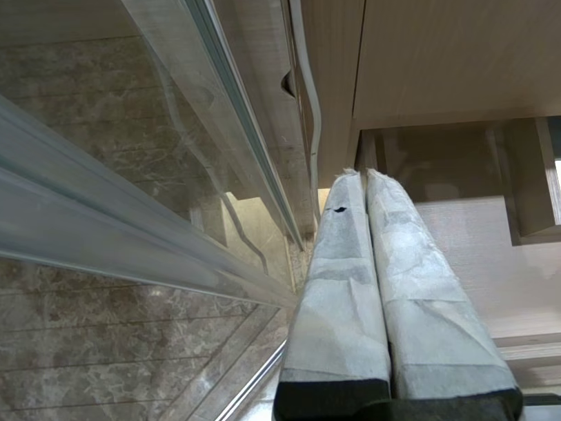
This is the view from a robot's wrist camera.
**Question:** Distance of the spot at (363,112) from the lens, in centimeters?
**Answer:** About 50.9 cm.

**Question:** Which is closest to the camera between the spot at (487,20) and the spot at (537,366)?
**Answer:** The spot at (487,20).

**Question:** In terms of distance to the camera, which is greater: the spot at (526,83) or the spot at (250,379)?
**Answer:** The spot at (250,379).

